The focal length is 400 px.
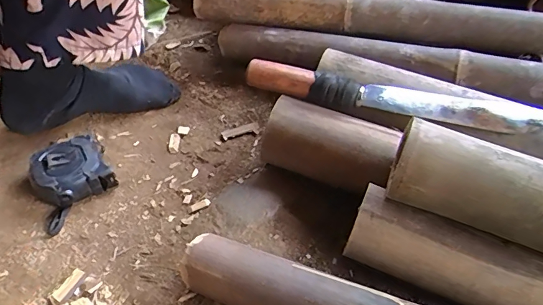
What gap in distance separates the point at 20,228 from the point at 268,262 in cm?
29.1

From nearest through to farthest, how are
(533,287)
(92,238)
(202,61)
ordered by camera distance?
(533,287) → (92,238) → (202,61)

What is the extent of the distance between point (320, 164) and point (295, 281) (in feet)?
0.505

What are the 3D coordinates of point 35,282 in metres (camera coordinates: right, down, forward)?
(-0.242, 0.134, 0.417)

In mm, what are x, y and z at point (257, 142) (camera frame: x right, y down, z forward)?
(-20, -14, 566)

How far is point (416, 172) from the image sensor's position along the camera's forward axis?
1.140 feet

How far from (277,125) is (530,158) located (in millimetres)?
249

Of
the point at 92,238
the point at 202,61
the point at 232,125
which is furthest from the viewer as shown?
the point at 202,61

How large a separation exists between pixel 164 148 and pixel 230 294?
249 millimetres

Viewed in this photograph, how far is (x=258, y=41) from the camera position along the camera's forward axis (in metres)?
0.606

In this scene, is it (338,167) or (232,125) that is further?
(232,125)

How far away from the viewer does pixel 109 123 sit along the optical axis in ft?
1.884

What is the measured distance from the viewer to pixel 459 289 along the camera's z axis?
375 mm

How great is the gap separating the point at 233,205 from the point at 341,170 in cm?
13.2

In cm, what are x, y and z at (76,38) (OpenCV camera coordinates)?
(-23.4, -13.7, 48.9)

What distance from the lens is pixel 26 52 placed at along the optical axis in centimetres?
47.6

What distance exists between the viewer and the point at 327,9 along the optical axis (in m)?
0.587

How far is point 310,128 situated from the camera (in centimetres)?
46.1

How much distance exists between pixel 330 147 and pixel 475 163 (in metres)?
0.157

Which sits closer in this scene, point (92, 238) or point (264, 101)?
point (92, 238)

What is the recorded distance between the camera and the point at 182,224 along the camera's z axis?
46.9 centimetres

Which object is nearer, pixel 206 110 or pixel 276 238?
pixel 276 238

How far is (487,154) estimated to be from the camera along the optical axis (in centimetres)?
34.7
